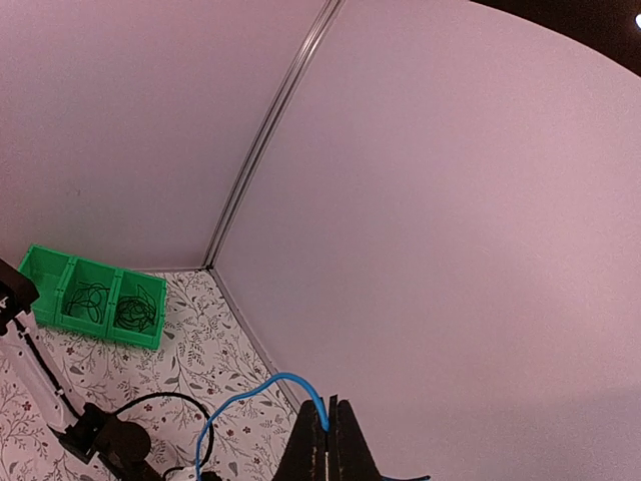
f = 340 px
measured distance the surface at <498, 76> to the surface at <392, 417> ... 0.659 metres
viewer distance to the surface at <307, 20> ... 0.732 metres
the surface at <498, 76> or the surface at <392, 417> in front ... the surface at <498, 76>
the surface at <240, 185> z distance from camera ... 0.939 metres
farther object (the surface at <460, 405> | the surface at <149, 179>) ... the surface at <149, 179>
